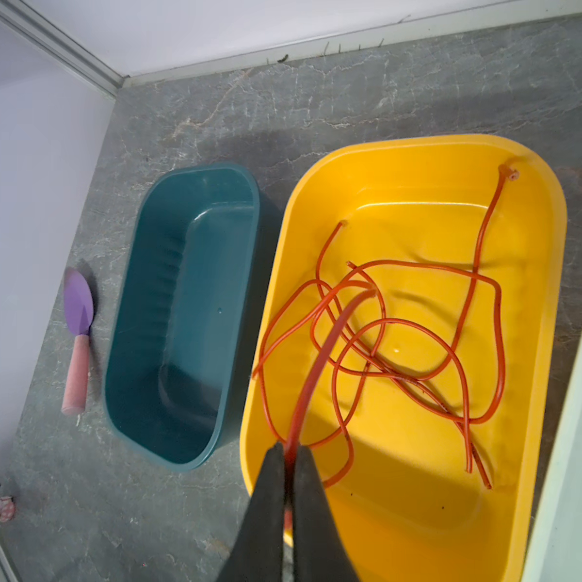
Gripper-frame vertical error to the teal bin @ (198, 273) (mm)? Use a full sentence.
The up/down move of the end effector in its own frame that lines it up with the teal bin @ (198, 273) is 74 millimeters down.
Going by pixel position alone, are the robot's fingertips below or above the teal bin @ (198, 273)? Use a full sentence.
In the photo, the robot's fingertips are below the teal bin @ (198, 273).
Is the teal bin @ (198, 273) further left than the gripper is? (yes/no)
Yes
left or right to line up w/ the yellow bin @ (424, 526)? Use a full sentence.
Relative to my fingers, the yellow bin @ (424, 526) is on my right.
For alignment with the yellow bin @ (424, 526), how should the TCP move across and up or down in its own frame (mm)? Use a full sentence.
The in-plane displacement from the gripper axis to the yellow bin @ (424, 526) amounts to 93 millimeters right and 145 millimeters down.
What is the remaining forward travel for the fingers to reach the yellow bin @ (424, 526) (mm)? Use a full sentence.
Ignoring sideways offset, the yellow bin @ (424, 526) is ahead of the fingertips along the gripper's axis by 61 millimeters.
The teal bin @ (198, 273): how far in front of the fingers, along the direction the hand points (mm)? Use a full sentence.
Along the gripper's pointing direction, the teal bin @ (198, 273) lies ahead of the fingertips by 275 millimeters.
